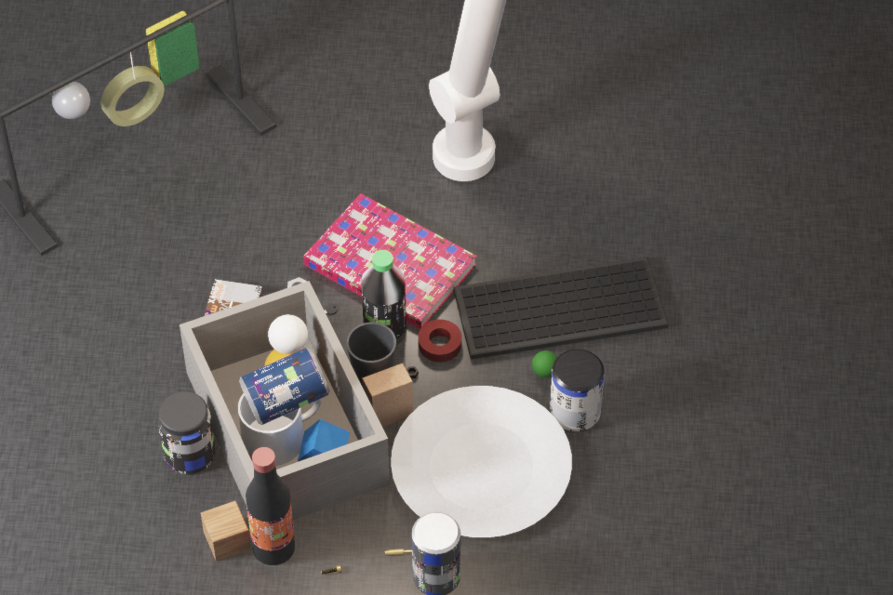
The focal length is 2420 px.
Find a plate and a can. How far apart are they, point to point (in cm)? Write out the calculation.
Plate: at (482, 460), depth ~ 347.6 cm
Can: at (284, 386), depth ~ 337.2 cm
Difference in the image plane ~ 29.9 cm
Depth difference = 347.6 - 337.2 = 10.4 cm
Straight-line distance = sqrt(difference in the image plane**2 + depth difference**2) = sqrt(29.9**2 + 10.4**2) = 31.7 cm
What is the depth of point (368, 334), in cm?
350.4
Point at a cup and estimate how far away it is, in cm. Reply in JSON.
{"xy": [370, 349], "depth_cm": 352.9}
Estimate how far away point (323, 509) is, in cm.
343.2
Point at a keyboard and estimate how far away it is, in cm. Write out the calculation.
Location: (559, 308)
Edge pixels: (461, 323), (657, 292)
Size in the image = sqrt((657 - 461)**2 + (323 - 292)**2) = 198 px
Actual size ~ 29.9 cm
Distance from the camera = focal length * actual size / size in the image = 2420 * 29.9 / 198 = 365.4 cm
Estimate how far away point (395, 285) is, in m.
3.502
